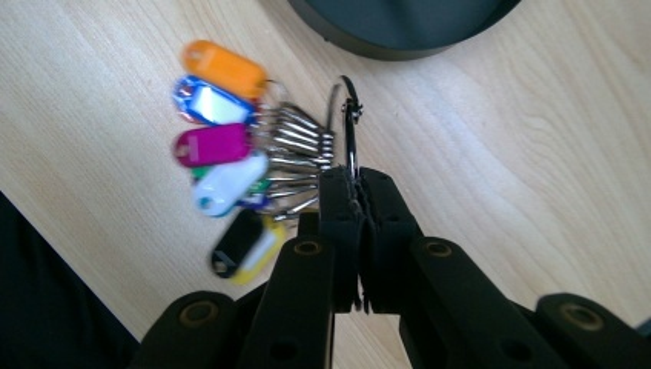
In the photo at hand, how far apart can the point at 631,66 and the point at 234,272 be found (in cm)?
28.3

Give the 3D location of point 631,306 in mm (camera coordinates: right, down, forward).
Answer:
(225, 90, 244)

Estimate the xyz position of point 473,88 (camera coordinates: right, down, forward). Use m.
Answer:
(0.091, -0.059, 0.204)

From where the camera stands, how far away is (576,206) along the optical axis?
0.225 meters

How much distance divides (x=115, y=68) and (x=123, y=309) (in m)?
0.147

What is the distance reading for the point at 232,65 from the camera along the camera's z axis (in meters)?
0.185

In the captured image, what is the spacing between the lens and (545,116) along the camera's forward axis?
212 mm

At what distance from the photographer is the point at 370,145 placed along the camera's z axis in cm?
20.6

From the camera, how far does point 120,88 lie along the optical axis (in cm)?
18.7

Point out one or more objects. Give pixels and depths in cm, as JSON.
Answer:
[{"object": "magenta tag", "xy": [211, 143], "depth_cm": 18.4}, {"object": "blue tag", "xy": [211, 100], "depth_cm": 18.9}, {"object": "black tag", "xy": [237, 249], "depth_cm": 20.4}, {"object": "white tag", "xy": [229, 185], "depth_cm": 18.9}, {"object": "orange tag", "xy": [223, 68], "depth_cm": 18.5}]

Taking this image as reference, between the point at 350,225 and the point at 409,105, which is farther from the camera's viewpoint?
the point at 409,105

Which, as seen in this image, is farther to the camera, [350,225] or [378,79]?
[378,79]

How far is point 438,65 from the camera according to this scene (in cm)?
20.0

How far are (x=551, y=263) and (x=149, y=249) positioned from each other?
26.8 cm

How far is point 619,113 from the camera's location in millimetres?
217

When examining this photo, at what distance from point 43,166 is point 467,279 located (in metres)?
0.230

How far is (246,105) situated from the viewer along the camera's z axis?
189mm

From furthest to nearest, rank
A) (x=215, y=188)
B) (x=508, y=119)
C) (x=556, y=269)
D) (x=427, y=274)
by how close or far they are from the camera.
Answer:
1. (x=556, y=269)
2. (x=508, y=119)
3. (x=215, y=188)
4. (x=427, y=274)
